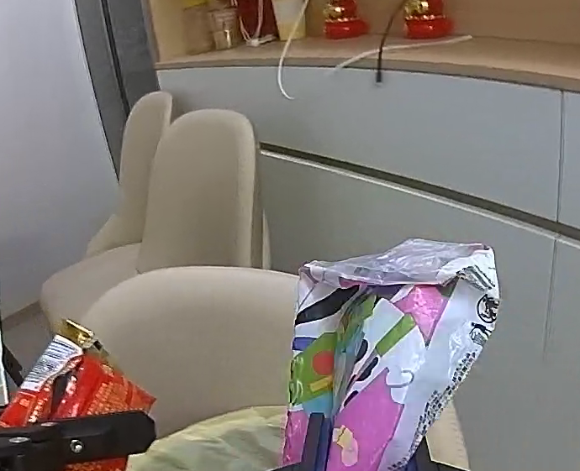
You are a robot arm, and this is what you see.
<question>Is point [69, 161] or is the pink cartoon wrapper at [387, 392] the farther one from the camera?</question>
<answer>Point [69, 161]</answer>
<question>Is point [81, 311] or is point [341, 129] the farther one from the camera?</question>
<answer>Point [81, 311]</answer>
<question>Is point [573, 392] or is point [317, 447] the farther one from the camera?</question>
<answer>Point [573, 392]</answer>
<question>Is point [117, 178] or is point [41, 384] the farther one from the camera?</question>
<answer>Point [117, 178]</answer>
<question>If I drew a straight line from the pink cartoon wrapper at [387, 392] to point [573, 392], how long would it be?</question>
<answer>73.1 cm</answer>
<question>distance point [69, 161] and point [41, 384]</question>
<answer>226.8 cm</answer>
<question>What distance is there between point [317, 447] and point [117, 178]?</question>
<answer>244.3 cm</answer>
